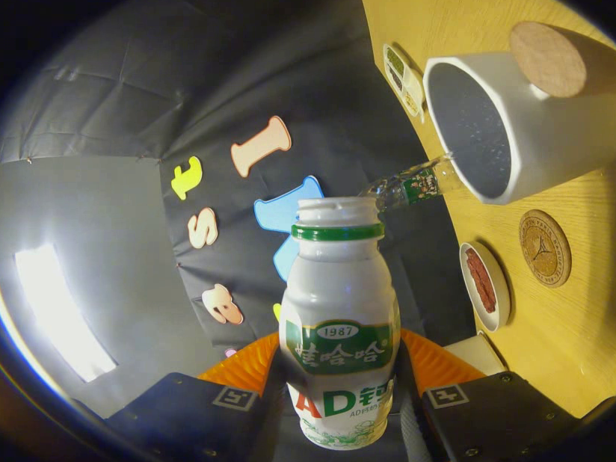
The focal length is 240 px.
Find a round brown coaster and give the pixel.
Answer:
[544,247]

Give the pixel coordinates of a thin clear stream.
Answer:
(414, 185)

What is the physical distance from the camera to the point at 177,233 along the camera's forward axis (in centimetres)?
120.8

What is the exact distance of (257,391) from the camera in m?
0.07

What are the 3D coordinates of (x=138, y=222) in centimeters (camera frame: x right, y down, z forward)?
(-113.8, -6.7, 134.6)

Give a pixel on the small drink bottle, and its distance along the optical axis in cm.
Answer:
(339, 321), 8.6 cm

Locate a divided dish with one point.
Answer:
[404,80]

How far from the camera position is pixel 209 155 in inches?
41.33

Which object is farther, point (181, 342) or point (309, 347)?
point (181, 342)

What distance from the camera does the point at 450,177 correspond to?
0.29 metres

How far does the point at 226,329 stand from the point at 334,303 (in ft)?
3.93

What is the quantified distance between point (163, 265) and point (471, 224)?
1.49 metres

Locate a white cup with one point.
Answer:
[525, 130]

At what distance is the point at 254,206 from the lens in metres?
0.96

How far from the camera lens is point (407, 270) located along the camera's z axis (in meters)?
0.70

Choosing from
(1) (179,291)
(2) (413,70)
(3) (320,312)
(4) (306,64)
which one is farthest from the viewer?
(1) (179,291)

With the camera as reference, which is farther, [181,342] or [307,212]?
[181,342]

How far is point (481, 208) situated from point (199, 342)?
1.46 meters

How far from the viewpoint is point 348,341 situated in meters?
0.09

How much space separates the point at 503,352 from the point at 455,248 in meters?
0.42

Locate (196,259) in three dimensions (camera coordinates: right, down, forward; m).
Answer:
(-0.570, 0.162, 1.144)

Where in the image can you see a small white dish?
(485, 285)

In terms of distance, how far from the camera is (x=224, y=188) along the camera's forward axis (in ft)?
3.36
